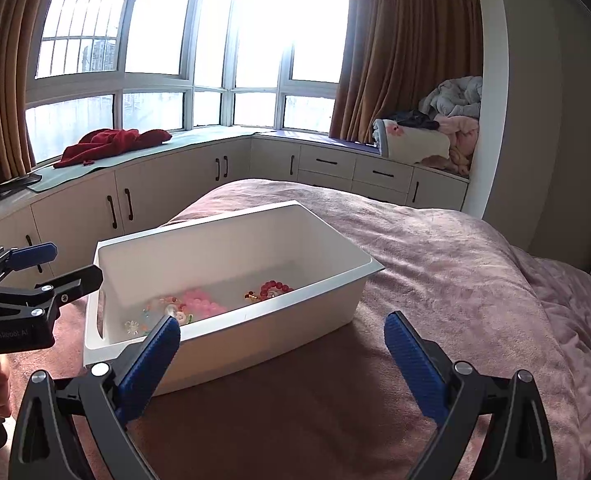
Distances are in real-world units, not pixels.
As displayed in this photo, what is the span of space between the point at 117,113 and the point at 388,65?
6.212 ft

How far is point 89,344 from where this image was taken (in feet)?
0.453

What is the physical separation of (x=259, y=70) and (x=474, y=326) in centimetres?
247.8

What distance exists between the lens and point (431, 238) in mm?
483

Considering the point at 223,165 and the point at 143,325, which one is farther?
the point at 223,165

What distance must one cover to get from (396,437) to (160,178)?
44.91 inches

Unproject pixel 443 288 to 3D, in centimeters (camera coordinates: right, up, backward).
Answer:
(24.5, -7.9, -36.1)

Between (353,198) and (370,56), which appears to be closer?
(353,198)

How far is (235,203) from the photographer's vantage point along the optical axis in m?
0.579

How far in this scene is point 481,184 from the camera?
3.537ft

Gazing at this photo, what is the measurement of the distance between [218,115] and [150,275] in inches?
92.50

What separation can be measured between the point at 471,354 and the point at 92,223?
106.6 cm

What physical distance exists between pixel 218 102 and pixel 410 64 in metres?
1.755

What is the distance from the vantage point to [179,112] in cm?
170.3

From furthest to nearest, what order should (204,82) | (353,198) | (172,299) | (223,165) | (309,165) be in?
(204,82) → (309,165) → (223,165) → (353,198) → (172,299)

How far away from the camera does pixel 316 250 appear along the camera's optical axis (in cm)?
35.6

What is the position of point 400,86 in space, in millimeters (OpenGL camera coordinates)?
(810, 1158, -1551)

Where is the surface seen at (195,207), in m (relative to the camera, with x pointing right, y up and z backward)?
(-0.243, 0.080, -0.582)

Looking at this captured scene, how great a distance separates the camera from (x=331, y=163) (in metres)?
1.527

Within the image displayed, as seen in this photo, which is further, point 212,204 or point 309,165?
point 309,165

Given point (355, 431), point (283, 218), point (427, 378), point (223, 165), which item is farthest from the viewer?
point (223, 165)

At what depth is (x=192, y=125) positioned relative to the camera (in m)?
1.810

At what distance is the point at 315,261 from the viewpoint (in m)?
0.363
